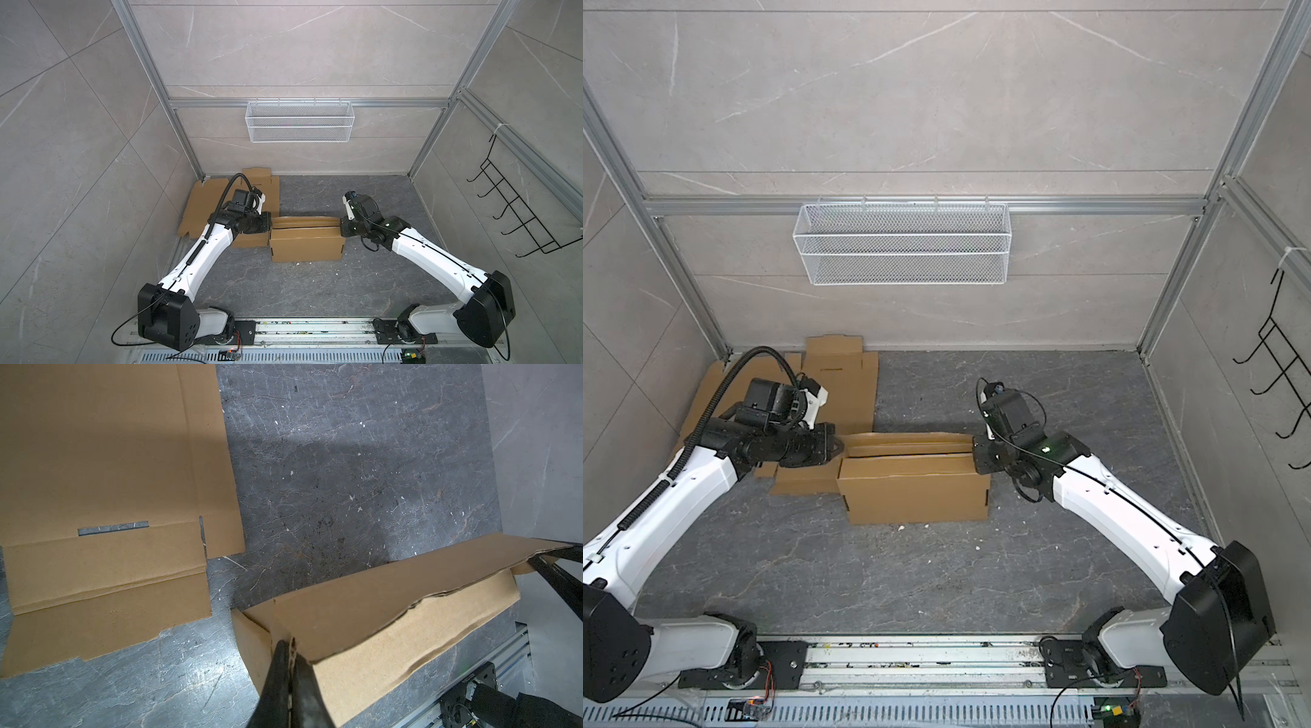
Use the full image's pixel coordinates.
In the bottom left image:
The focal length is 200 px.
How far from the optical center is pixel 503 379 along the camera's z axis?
558 millimetres

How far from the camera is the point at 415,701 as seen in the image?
1.239 feet

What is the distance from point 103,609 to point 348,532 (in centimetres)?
31.4

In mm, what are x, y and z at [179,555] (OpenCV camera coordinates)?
(-125, 20, 228)

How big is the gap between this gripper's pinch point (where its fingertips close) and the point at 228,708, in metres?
0.219

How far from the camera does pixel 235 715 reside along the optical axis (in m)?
0.247

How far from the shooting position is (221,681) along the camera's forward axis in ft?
0.794

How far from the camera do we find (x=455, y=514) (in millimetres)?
465

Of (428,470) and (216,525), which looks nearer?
(216,525)

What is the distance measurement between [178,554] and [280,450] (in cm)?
18.3

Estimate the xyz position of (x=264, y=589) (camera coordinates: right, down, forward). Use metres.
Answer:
(-0.035, 0.065, 0.270)

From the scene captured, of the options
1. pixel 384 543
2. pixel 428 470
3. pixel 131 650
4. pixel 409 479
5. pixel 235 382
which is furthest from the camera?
pixel 428 470

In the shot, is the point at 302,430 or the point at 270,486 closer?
the point at 270,486

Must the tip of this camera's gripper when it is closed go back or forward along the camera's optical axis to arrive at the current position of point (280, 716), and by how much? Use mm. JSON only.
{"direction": "back", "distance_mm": 38}

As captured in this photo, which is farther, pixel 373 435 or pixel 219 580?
pixel 373 435

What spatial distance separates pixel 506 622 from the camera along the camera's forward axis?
53.7cm

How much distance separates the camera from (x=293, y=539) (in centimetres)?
29.2

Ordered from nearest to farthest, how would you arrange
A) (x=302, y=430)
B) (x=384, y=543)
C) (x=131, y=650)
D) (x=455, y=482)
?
(x=131, y=650) → (x=302, y=430) → (x=384, y=543) → (x=455, y=482)

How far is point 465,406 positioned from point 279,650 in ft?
2.321

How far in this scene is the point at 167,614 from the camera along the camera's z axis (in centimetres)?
20.2

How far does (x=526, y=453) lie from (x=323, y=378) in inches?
23.99

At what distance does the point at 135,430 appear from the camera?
220mm

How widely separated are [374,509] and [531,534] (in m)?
0.532

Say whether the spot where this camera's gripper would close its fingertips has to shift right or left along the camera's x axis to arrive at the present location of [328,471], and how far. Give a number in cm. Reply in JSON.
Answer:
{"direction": "right", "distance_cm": 5.9}

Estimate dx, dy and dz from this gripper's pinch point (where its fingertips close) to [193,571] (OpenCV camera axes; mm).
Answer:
(-110, -14, 137)

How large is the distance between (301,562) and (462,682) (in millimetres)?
456

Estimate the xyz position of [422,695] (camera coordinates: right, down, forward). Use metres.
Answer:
(0.249, 0.282, 0.386)
